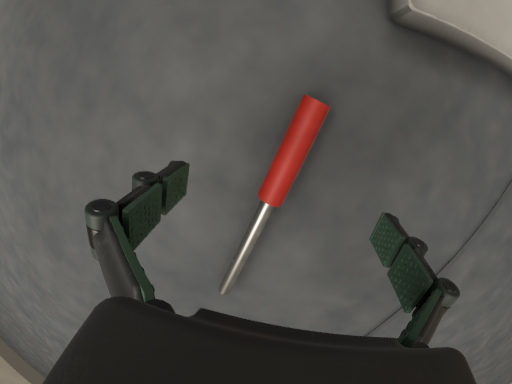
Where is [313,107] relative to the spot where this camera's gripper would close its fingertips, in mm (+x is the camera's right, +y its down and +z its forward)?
(30, -82, 39)

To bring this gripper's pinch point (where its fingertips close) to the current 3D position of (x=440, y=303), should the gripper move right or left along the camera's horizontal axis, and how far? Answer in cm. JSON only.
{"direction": "right", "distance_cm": 6.1}

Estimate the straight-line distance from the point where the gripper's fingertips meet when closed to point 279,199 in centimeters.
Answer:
7.7

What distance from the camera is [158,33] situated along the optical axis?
0.712 ft

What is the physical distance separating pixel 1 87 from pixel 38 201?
0.751 feet

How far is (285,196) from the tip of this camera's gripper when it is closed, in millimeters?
81

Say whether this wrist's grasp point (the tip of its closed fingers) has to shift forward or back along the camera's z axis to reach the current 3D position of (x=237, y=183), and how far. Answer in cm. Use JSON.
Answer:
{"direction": "forward", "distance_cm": 10.4}

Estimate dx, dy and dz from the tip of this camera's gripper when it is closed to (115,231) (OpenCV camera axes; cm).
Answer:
(-7.3, 0.7, -8.5)

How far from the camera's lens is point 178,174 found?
149 millimetres

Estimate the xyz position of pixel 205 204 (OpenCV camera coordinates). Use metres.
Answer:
(-0.059, 0.015, 0.287)

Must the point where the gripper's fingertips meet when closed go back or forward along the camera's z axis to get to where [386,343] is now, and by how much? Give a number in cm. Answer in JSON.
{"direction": "back", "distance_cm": 12.0}

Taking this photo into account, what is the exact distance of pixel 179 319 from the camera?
0.139 ft

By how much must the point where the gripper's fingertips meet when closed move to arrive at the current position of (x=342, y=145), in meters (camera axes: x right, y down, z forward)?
(0.069, -0.056, 0.075)

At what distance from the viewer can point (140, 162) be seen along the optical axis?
0.907 ft

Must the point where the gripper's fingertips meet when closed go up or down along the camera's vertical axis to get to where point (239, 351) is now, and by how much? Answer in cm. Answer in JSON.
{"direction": "down", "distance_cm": 2.0}

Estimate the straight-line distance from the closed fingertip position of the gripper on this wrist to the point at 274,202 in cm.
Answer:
7.8

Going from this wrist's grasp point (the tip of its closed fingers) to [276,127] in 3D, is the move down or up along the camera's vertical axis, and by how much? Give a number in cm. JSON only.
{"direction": "up", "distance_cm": 7.3}

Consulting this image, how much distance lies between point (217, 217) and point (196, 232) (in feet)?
0.122

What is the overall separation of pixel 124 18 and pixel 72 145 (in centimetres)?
18.3

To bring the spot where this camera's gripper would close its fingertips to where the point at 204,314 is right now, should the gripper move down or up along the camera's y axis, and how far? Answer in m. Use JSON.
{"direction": "down", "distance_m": 0.019}
